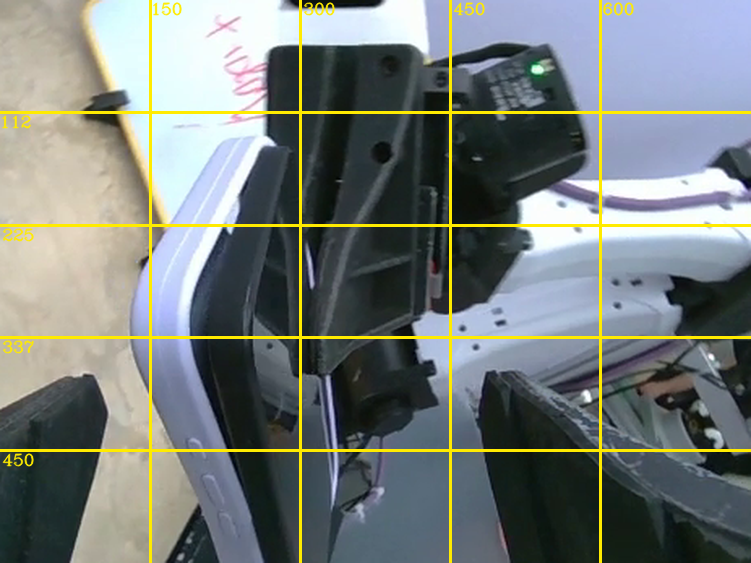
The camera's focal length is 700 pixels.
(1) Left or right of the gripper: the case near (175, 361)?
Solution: left
